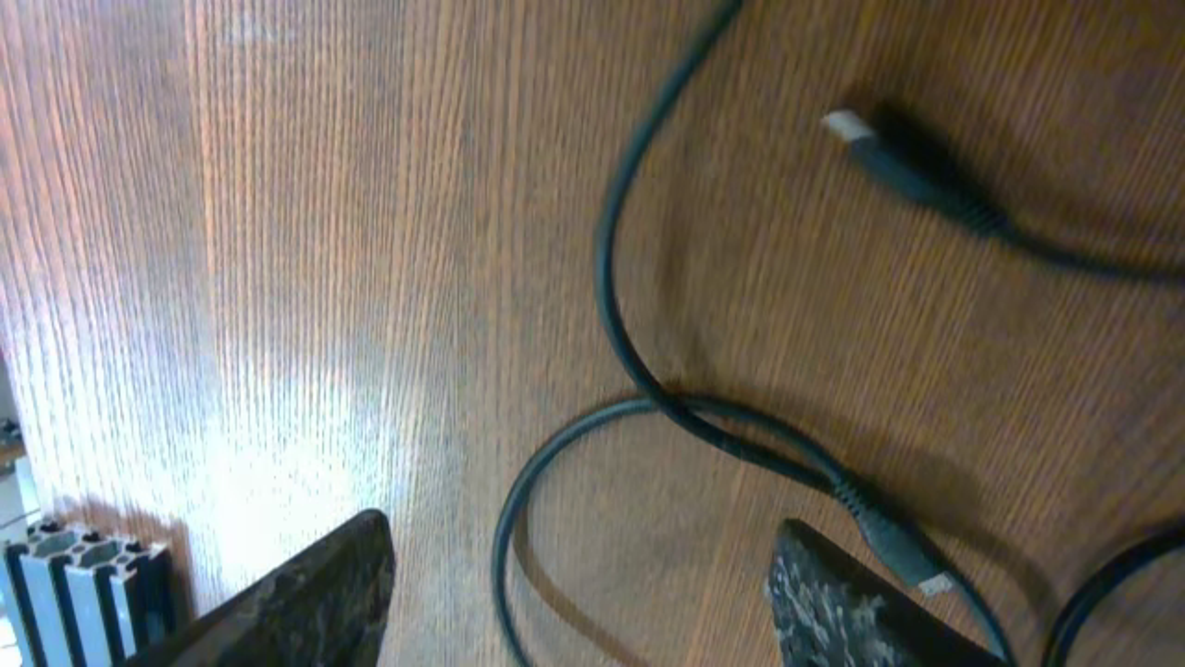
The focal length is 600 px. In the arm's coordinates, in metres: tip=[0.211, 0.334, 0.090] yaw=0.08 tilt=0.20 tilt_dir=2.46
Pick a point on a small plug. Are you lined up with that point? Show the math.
Small plug: at (885, 143)
Spot straight below the gripper: (635, 347)
Offset right in the image ~ 0.063 m
Offset up in the image ~ 0.061 m
Image right, in the arm's axes = (cos(yaw), sin(yaw)) = (cos(0.08), sin(0.08)) = (0.997, 0.080)
Image up, in the arm's axes = (-sin(yaw), cos(yaw)) = (-0.080, 0.997)
Move = offset right * image right + offset up * image up = 0.063 * (0.997, 0.080) + 0.061 * (-0.080, 0.997) = (0.058, 0.066) m
Target = tip + move = (0.211, 0.334) + (0.058, 0.066) = (0.269, 0.400) m
Length of the move = sqrt(0.058**2 + 0.066**2) = 0.088 m
Lined up (within 0.02 m)? 0.088 >= 0.02, so no
